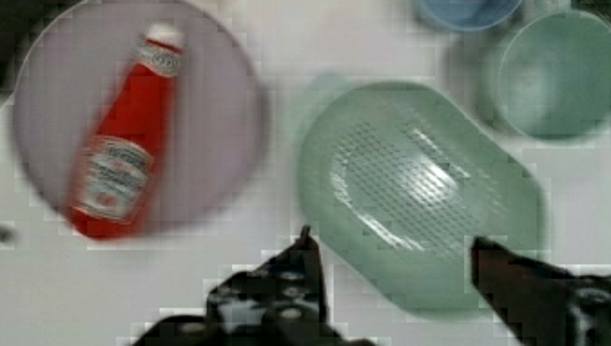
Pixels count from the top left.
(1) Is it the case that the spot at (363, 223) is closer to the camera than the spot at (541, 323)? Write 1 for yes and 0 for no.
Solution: 0
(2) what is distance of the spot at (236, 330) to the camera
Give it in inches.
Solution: Approximately 4.4 inches.
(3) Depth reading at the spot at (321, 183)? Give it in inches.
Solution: Estimated at 22.4 inches.
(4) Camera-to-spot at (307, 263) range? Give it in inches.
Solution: Around 5.5 inches.
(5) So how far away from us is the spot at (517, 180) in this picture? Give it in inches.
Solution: 22.1 inches.
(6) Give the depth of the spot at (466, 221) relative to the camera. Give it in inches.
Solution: About 22.5 inches from the camera.
